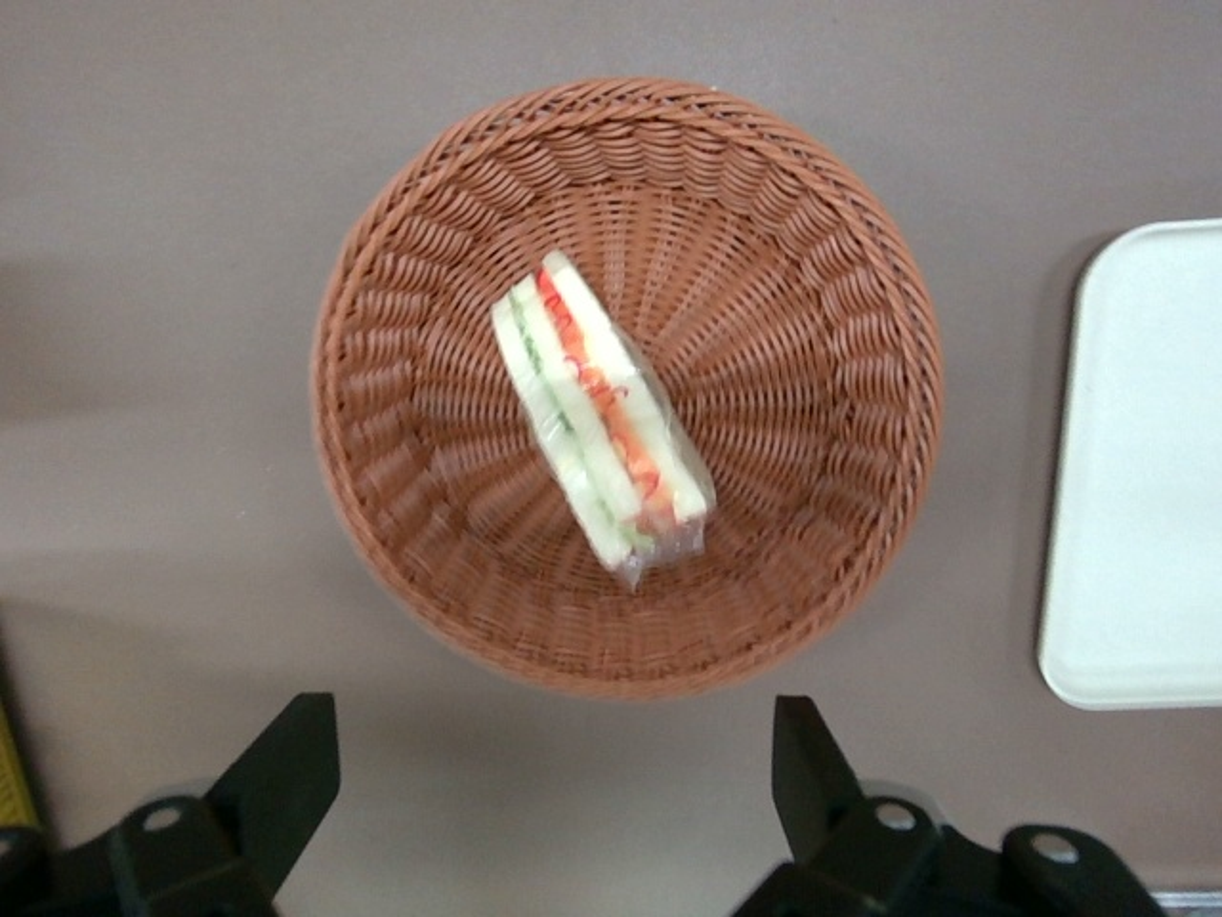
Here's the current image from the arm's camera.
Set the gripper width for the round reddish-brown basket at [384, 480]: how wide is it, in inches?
It's about 11.3 inches across.

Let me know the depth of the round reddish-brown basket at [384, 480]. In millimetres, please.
Approximately 377 millimetres.

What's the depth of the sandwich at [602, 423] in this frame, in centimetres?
Roughly 29.3 centimetres.

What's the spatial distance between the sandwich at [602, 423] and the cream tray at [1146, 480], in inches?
That's roughly 12.2 inches.

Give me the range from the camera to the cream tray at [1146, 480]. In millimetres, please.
I'd say 395 millimetres.

